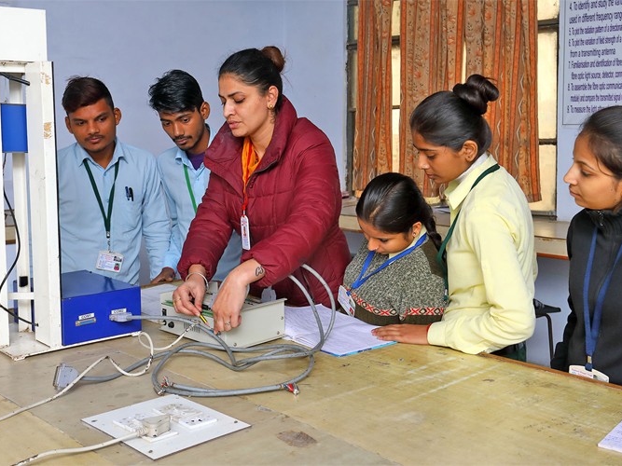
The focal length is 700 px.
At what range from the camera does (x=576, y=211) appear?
3.42 metres

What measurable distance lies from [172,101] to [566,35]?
1937 millimetres

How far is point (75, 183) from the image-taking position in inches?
108

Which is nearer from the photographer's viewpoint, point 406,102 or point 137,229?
point 137,229

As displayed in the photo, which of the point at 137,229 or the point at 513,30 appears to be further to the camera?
the point at 513,30

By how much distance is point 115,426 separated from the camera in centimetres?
120

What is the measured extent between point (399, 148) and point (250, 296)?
233 centimetres

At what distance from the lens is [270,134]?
2.03 meters

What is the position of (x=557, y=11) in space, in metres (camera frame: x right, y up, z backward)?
(1.21, 1.09, -3.49)

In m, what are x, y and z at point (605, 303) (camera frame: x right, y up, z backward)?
(0.65, -0.15, -1.55)

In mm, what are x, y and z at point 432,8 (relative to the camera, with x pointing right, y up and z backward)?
(667, 1234, -3882)

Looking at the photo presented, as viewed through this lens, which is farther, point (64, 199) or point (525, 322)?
point (64, 199)

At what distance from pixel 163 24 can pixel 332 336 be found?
3.08m

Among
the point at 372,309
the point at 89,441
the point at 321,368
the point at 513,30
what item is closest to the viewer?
the point at 89,441

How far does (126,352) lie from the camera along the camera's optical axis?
1661 mm

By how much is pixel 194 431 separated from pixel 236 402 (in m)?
0.16

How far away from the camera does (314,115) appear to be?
15.3 ft

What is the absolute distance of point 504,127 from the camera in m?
3.61

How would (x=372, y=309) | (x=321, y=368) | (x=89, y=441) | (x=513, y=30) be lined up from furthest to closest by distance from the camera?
(x=513, y=30)
(x=372, y=309)
(x=321, y=368)
(x=89, y=441)

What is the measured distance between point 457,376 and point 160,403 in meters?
0.60

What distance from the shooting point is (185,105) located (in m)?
2.66

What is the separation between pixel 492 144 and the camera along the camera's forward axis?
3605 millimetres

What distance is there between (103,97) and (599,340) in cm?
194
